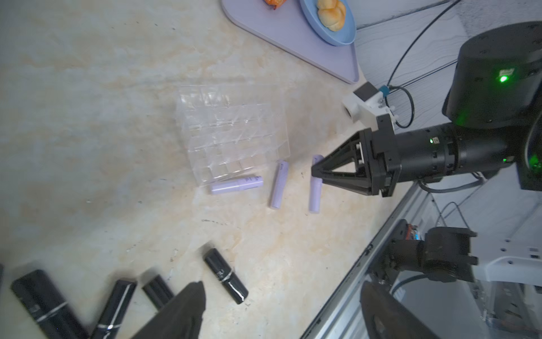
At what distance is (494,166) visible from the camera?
0.192m

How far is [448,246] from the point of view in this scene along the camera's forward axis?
1.070 ft

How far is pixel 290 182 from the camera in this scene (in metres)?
0.344

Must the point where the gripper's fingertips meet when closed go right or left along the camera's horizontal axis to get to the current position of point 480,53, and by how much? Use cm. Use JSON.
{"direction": "right", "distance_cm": 15.6}

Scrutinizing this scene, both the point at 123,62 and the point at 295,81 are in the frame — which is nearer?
the point at 123,62

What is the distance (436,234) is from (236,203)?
1.206 feet

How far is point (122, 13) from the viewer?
258 mm

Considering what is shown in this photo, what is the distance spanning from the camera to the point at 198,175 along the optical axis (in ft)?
0.865

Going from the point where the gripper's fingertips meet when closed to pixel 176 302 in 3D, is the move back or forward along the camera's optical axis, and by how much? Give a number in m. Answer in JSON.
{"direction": "back", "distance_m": 0.020}

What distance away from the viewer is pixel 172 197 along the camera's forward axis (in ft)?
0.794

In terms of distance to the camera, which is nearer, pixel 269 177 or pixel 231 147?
pixel 231 147

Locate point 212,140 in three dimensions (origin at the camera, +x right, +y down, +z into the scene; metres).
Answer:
(-0.097, -0.054, 0.284)

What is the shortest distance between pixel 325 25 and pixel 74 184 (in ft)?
1.873

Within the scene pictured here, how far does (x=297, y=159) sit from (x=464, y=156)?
229 millimetres

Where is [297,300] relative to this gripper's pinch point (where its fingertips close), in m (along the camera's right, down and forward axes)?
(0.031, 0.130, 0.207)

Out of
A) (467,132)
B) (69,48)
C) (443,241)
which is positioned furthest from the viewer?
(443,241)

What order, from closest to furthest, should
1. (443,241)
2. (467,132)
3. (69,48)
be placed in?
1. (467,132)
2. (69,48)
3. (443,241)

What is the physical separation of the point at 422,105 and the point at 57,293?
826 mm

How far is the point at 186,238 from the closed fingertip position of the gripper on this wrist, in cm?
18.7

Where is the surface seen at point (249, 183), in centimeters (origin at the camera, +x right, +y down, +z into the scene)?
(-4.2, 0.6, 28.7)

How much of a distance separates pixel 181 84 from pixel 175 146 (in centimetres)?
9.3

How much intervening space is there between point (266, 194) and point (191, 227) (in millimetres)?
120

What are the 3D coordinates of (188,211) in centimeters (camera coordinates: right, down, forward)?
(-11.6, 3.9, 24.8)

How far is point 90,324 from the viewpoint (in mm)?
183

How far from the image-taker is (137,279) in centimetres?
20.9

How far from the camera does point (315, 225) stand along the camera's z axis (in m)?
0.353
